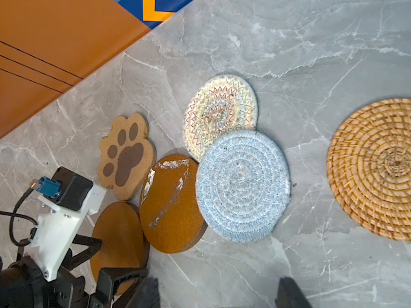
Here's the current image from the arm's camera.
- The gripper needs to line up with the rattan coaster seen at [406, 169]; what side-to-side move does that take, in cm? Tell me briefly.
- Maybe 14.9 centimetres right.
